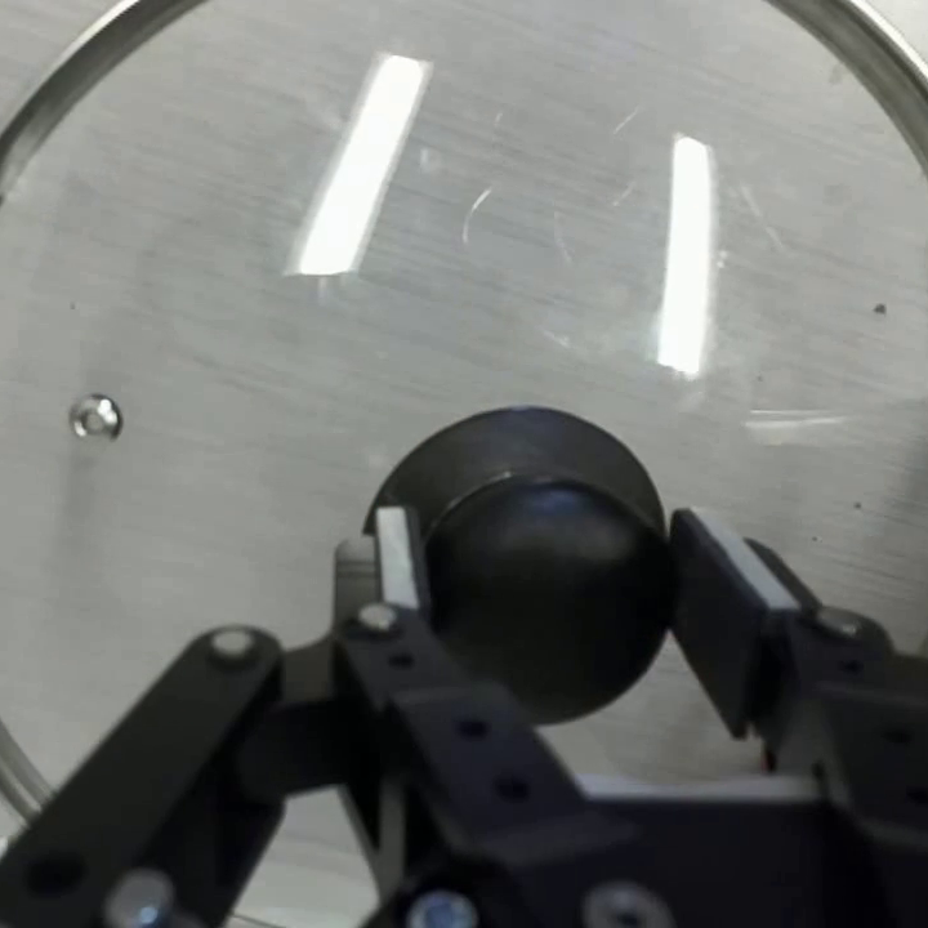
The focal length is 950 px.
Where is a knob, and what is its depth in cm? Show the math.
Position in the image: (556, 625)
Endpoints: (474, 415), (611, 703)
Apparent size = sqrt((611 - 474)**2 + (703 - 415)**2) = 319 px
Physical size ~ 5.6 cm
Distance from the camera = focal length * physical size / apparent size = 950 * 5.6 / 319 = 16.7 cm
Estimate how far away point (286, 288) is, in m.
0.311
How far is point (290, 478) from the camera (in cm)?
33.4
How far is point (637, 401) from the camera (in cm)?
32.8
